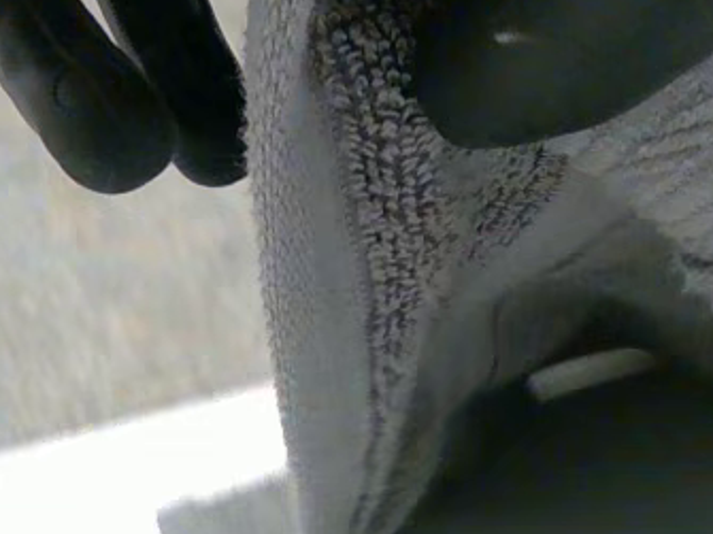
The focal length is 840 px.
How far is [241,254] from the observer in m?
0.636

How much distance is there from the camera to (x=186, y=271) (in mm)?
621

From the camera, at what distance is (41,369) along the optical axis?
59.3cm

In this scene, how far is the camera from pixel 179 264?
61.9 centimetres
